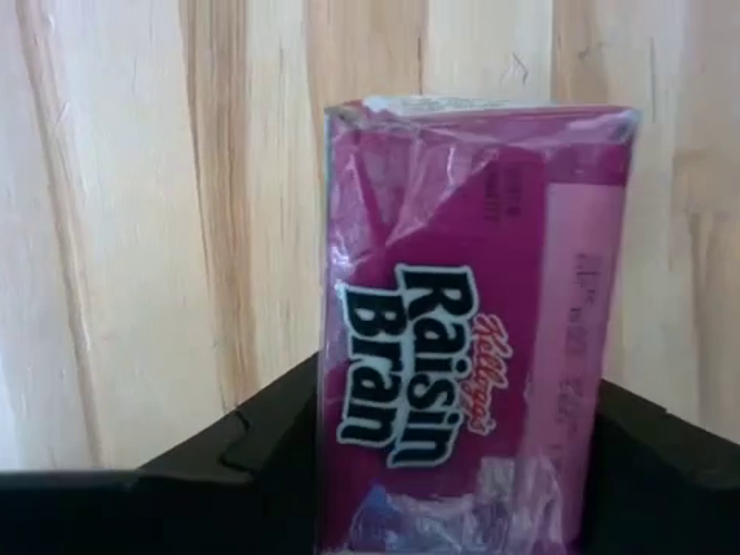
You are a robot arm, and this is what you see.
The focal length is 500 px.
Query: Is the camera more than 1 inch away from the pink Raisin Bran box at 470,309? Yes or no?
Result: yes
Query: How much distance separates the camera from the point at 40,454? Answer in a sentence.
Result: It's 8.4 inches away.
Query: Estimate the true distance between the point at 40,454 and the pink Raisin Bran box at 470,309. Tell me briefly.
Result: ~8.7 inches
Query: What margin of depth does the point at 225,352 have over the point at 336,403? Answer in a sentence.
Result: The point at 225,352 is 5.1 inches farther back.
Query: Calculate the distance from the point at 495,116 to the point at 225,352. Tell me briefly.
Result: Roughly 6.4 inches.
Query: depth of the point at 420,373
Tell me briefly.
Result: About 2.7 inches.
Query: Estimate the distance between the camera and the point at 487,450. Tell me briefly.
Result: Around 2.8 inches.
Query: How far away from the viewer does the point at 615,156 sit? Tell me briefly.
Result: About 2.5 inches from the camera.
